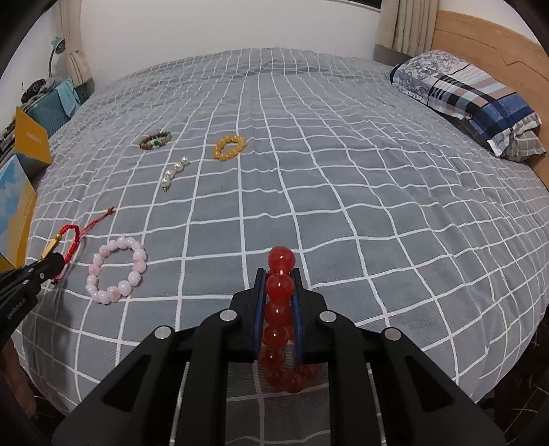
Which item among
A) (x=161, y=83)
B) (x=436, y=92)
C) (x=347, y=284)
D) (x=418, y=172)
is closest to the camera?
(x=347, y=284)

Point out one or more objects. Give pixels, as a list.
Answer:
- red bead bracelet (279,309)

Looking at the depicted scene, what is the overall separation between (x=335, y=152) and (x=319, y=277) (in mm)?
179

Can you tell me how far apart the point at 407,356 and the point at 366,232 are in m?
0.138

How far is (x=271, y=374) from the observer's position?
97mm

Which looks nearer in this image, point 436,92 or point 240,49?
point 436,92

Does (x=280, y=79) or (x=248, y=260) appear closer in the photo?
(x=248, y=260)

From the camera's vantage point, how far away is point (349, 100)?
46.0 centimetres

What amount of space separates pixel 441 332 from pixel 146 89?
3.570 ft

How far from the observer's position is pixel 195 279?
0.476 feet

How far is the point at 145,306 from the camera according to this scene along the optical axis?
0.124 meters

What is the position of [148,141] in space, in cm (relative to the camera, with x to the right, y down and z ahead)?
(-22.7, -14.1, 29.2)

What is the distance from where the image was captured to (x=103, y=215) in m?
0.184

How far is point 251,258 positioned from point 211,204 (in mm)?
74

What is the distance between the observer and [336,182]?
0.225 meters

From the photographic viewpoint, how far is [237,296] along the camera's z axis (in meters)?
0.093

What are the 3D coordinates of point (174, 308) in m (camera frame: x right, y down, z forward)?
(-0.074, 0.059, 0.126)

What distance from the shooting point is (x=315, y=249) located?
6.69 inches
